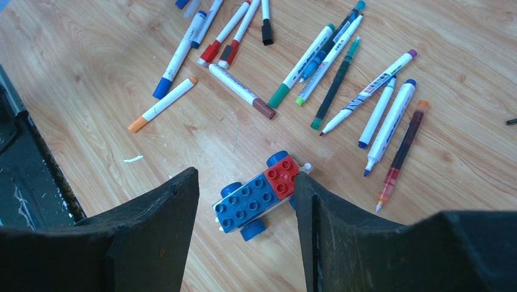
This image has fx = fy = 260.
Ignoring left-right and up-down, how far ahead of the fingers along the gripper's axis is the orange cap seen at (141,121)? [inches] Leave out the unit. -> 7.1
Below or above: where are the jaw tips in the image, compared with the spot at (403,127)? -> Below
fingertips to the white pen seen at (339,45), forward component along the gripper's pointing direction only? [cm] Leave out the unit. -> 20.1
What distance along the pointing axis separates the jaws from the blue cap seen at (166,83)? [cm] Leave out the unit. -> 22.2
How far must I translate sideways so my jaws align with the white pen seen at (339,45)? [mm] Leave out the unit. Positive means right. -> 103
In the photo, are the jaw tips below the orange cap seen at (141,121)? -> Yep
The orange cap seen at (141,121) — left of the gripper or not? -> Yep
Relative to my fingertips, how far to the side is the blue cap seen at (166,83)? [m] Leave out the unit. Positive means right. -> -0.123
